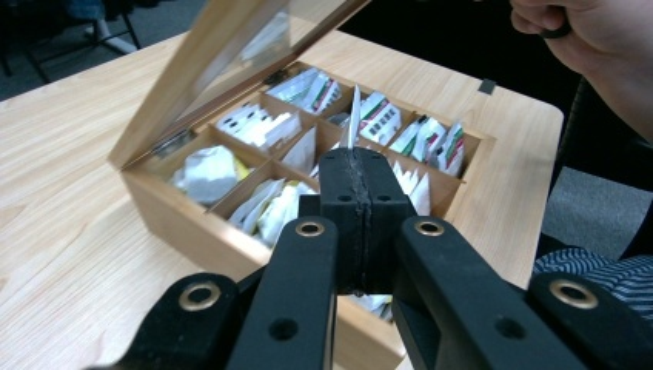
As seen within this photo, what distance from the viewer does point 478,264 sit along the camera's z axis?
65mm

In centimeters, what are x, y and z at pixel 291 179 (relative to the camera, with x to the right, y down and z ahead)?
(-2.7, -0.5, 26.2)

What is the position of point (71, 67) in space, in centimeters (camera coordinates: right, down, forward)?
(-128.3, -59.5, 166.8)

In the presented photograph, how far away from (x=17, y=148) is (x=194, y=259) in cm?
25.4

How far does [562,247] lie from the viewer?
42.3 centimetres

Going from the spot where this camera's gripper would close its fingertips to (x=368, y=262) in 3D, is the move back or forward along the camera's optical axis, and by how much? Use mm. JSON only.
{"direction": "back", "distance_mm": 25}

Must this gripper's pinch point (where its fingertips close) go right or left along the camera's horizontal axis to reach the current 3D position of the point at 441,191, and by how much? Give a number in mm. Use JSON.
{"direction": "right", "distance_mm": 86}

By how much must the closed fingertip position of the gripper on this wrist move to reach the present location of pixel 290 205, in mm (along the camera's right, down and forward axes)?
(-36, 13, 128)

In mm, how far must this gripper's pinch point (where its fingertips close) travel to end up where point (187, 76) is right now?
77

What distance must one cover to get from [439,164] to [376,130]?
70mm

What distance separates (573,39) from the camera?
26.4cm

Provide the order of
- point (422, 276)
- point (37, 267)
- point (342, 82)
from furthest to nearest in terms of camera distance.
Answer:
point (342, 82) > point (37, 267) > point (422, 276)

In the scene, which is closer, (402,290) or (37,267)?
(402,290)

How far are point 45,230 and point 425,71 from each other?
535 mm

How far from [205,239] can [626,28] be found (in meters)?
0.325

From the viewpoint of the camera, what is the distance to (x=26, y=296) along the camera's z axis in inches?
9.73

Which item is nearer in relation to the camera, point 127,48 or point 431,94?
point 431,94

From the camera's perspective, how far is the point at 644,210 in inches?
50.85

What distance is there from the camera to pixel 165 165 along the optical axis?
0.261m

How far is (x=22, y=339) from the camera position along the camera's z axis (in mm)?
227

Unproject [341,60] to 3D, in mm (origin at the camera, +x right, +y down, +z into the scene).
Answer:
(24, -205, 550)

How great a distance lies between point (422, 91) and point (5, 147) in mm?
518

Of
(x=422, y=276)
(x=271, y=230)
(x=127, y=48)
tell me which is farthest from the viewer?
(x=127, y=48)

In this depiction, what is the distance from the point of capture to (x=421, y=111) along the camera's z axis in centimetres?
33.0

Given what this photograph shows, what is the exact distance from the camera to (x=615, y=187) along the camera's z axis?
1.364 m

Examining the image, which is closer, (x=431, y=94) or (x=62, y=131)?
(x=62, y=131)

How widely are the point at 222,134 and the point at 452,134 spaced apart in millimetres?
201
